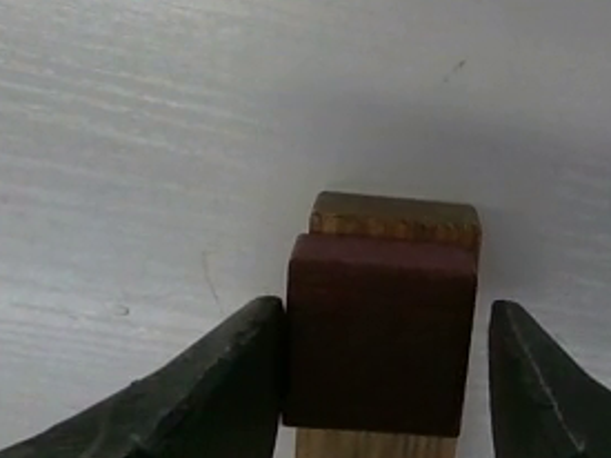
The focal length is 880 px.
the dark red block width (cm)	3
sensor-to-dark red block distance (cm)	14
